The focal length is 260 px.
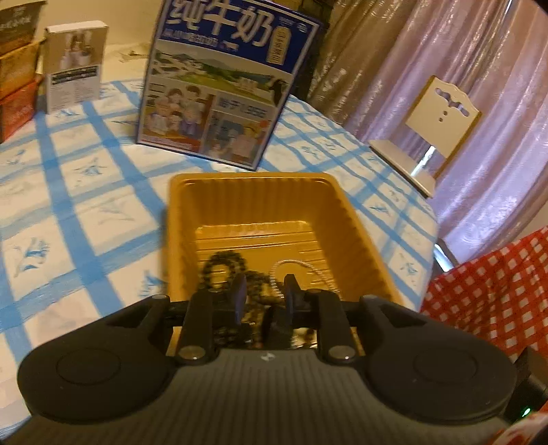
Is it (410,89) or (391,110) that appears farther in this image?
(391,110)

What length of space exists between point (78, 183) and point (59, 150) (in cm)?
10.1

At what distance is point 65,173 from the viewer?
0.28m

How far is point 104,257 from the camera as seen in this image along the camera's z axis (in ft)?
0.76

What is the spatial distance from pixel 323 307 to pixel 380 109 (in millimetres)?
1647

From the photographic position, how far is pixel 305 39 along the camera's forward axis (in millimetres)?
290

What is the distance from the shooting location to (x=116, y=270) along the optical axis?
0.23 m

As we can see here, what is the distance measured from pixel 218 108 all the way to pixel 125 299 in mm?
292

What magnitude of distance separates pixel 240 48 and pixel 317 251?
0.977 feet

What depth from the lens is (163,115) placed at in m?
0.35

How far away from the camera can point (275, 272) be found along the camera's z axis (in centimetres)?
29.5

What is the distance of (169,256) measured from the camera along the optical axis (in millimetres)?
208

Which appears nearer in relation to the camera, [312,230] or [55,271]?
[55,271]

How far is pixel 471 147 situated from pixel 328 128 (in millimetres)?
1044

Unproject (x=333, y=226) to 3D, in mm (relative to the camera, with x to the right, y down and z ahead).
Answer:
(86, 13, 318)

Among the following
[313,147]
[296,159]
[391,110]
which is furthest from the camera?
[391,110]

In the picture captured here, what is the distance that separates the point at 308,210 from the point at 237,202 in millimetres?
101

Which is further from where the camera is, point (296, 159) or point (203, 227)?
point (296, 159)

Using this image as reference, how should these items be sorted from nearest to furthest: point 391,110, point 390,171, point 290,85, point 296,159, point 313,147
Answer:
1. point 290,85
2. point 296,159
3. point 313,147
4. point 390,171
5. point 391,110

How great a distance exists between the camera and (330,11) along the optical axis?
1.29 meters

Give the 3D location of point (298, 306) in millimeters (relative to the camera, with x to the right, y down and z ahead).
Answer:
(13, 35, 96)

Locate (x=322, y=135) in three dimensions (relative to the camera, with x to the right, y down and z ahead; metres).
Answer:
(0.161, -0.234, 0.699)

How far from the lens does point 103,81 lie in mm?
507
